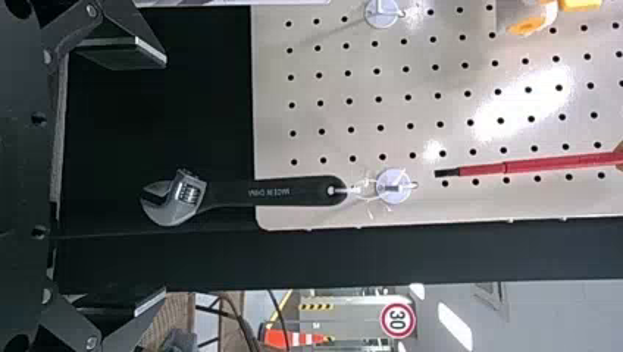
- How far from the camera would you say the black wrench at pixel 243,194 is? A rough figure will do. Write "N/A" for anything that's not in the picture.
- 23 cm
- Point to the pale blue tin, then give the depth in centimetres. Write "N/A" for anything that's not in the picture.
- N/A
